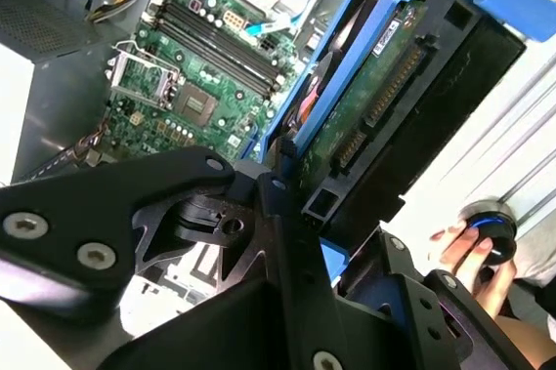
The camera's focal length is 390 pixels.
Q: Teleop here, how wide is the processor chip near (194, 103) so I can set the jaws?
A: I'd estimate 41 mm.
